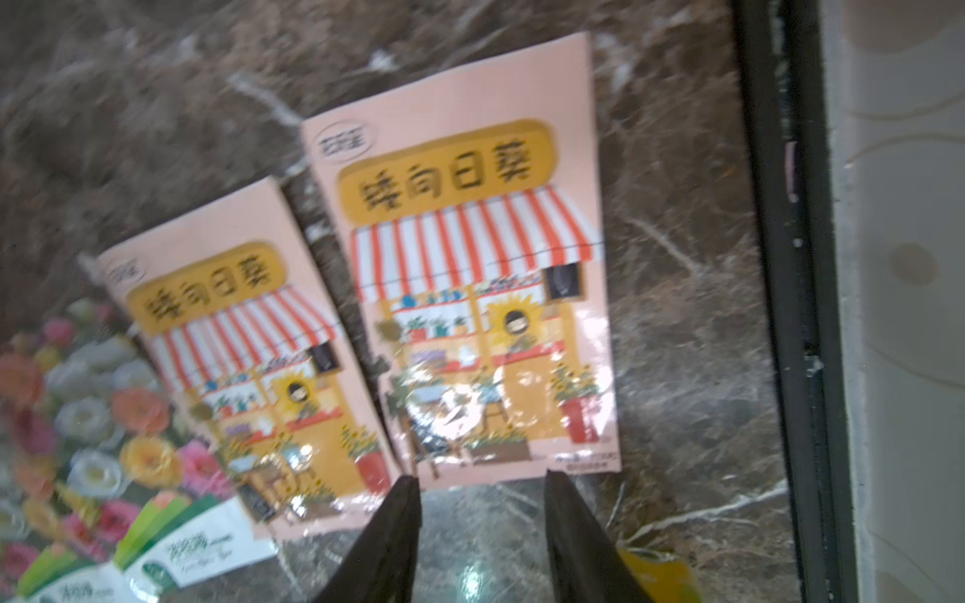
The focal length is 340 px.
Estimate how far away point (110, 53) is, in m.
0.142
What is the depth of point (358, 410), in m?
0.176
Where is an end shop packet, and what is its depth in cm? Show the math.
Position in the image: (469, 292)
Edge pixels: (443, 73), (484, 483)
Size in pixels = √((484 - 443)² + (483 - 73)²) = 412 px
Physical size ≈ 17.8 cm
Distance = focal length × physical size / size in pixels = 340 × 17.8 / 412 = 14.7 cm
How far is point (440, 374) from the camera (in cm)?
16.2
